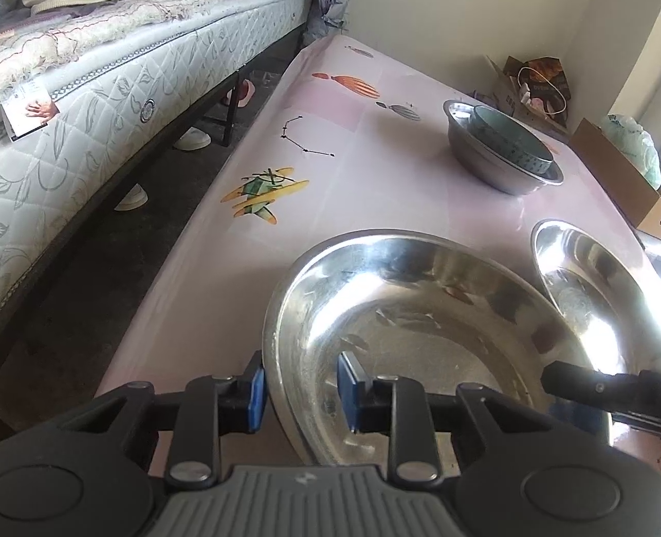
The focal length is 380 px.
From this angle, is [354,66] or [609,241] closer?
[609,241]

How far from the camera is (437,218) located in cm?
32.0

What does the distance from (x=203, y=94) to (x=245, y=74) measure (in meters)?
0.296

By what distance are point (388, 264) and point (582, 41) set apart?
207.5cm

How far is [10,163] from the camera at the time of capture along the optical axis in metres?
0.288

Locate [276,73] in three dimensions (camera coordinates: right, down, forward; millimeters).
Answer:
(-247, -934, 1651)

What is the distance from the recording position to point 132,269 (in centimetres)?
74.2

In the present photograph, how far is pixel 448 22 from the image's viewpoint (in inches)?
62.71

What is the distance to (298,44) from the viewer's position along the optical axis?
5.543 ft

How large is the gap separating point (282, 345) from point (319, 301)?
4.4 cm

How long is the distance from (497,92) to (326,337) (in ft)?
6.544

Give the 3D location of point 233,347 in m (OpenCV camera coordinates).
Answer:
(-0.049, 0.040, 0.187)

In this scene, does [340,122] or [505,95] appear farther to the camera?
[505,95]

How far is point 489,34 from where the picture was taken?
1585 millimetres

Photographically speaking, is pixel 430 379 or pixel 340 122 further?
pixel 340 122

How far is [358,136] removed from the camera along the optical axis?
0.377 meters

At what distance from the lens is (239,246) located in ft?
0.757

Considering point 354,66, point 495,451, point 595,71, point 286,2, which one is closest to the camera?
point 495,451

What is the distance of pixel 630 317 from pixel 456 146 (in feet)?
0.888

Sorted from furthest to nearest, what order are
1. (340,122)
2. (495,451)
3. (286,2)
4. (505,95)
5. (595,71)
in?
(505,95) → (595,71) → (286,2) → (340,122) → (495,451)

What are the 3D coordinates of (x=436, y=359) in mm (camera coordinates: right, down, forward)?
(59, 50, 201)

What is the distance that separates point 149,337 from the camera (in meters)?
0.181

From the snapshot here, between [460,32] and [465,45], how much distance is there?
7.7cm
